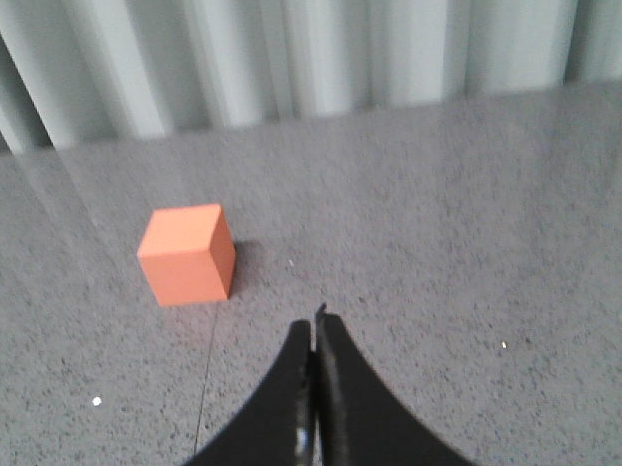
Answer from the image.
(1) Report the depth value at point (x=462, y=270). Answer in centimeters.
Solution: Close to 42.4 cm.
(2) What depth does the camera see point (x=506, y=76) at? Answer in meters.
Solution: It's about 0.682 m away.
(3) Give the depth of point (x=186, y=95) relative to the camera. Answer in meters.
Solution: About 0.682 m.
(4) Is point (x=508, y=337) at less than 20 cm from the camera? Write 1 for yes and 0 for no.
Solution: 0
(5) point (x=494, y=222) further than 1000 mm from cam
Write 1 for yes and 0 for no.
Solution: 0
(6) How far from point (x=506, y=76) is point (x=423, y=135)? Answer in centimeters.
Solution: 17.9 cm
